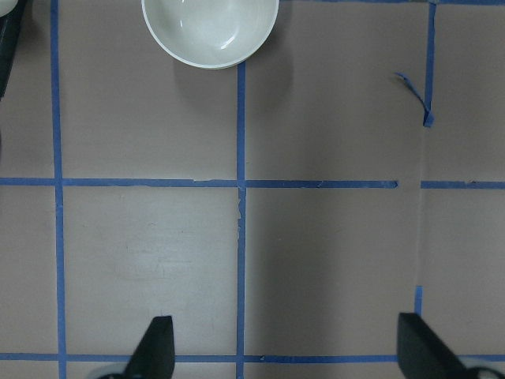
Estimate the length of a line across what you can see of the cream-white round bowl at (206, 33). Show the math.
Actual size: about 12.9 cm
Edge pixels: (151, 34), (268, 34)
Size in the image = 268 - 151 = 117 px
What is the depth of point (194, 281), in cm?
49.4
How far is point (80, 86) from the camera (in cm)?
47.4
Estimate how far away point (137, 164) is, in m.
0.48
